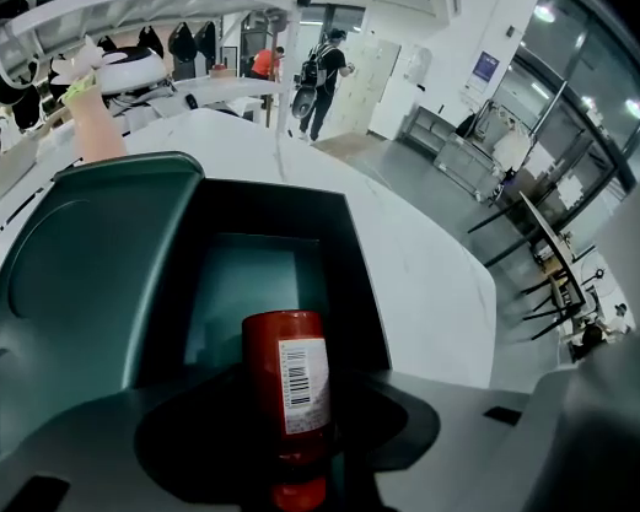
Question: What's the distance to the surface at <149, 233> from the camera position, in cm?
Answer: 6.9

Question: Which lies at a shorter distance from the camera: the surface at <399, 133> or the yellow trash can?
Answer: no yellow trash can visible

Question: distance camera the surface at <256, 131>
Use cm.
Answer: 29.2

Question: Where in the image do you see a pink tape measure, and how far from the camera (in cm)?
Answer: not found

